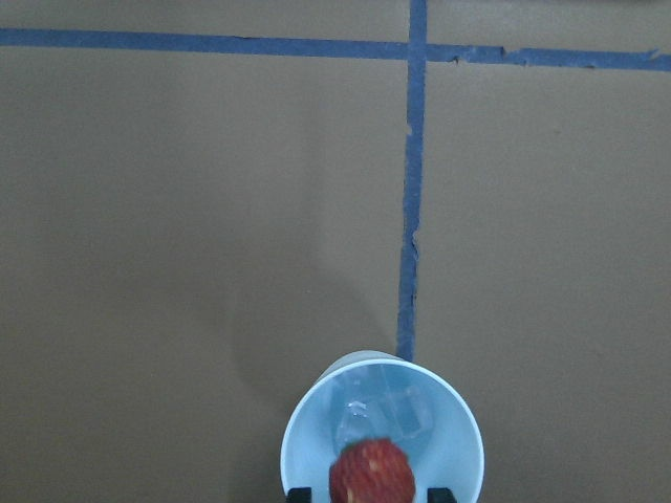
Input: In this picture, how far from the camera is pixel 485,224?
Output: 26.9 centimeters
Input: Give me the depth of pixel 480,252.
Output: 26.9 centimeters
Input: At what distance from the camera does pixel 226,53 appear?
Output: 27.1 centimeters
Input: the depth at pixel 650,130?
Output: 27.2 centimeters
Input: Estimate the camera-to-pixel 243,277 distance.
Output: 26.7 centimeters
